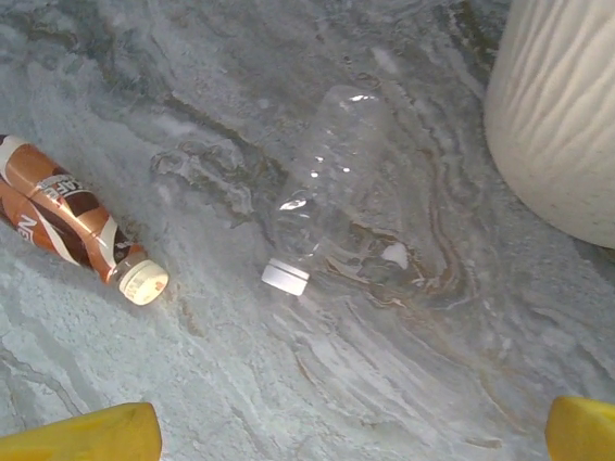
Prompt: If you walked around to the far side and faced the camera, would the white bottle at [339, 152] be on your left or right relative to the brown bottle at [51, 210]?
Options: right | left
Response: left

Prompt: If I poke the left side of the brown bottle at [51, 210], as seen in the image, does it move closer to the white bottle at [339, 152]?
Options: yes | no
Response: yes

